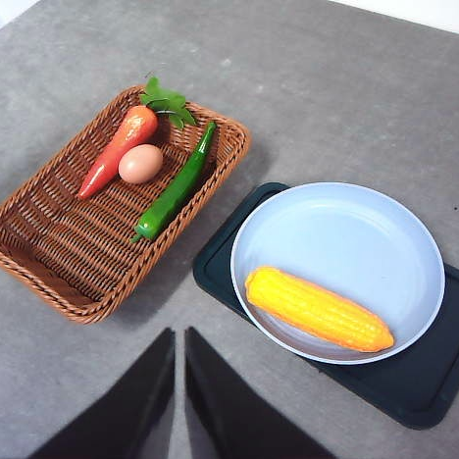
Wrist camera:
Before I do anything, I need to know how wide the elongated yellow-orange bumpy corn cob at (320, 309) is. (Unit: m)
0.04
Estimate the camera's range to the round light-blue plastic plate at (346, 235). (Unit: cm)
48
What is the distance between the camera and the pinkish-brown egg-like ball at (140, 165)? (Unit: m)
0.53
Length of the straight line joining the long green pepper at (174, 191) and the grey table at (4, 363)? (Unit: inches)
10
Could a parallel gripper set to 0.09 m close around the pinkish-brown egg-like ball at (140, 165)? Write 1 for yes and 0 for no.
1
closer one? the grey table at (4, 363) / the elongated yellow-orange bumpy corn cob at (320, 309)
elongated yellow-orange bumpy corn cob
